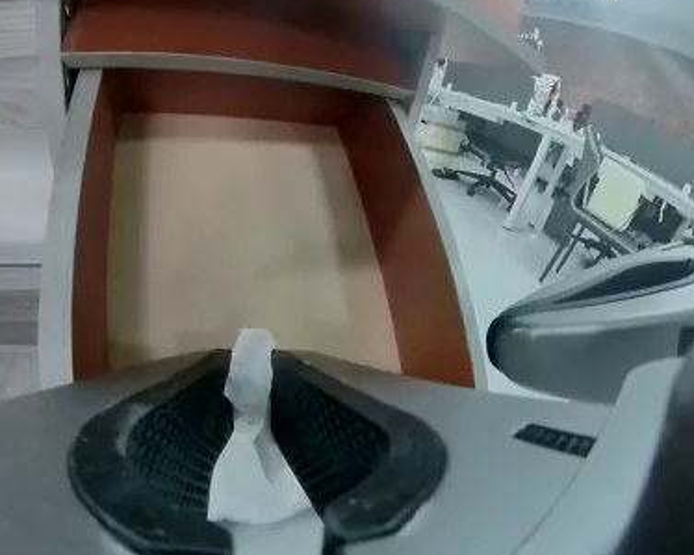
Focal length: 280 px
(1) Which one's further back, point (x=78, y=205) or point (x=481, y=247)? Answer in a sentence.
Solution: Looking at point (x=78, y=205) and point (x=481, y=247), the one further back is point (x=481, y=247).
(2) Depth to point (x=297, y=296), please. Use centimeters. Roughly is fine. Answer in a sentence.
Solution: Point (x=297, y=296) lies at roughly 17 cm from the camera.
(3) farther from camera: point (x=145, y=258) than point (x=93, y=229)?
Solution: yes
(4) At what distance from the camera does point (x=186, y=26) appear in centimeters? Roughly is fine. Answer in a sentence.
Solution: Point (x=186, y=26) is at a depth of 8 cm.
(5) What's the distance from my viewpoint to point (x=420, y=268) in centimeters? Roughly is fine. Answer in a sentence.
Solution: Point (x=420, y=268) lies at roughly 18 cm from the camera.
